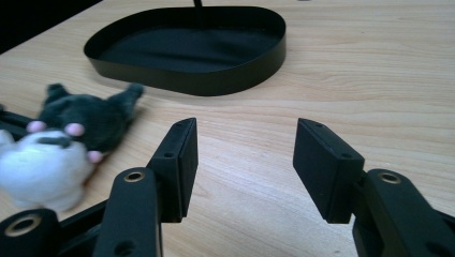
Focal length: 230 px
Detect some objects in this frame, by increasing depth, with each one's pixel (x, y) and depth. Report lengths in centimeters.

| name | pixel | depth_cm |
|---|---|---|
| black and white plush toy | [48, 167] | 16.0 |
| black oval tray | [206, 50] | 31.1 |

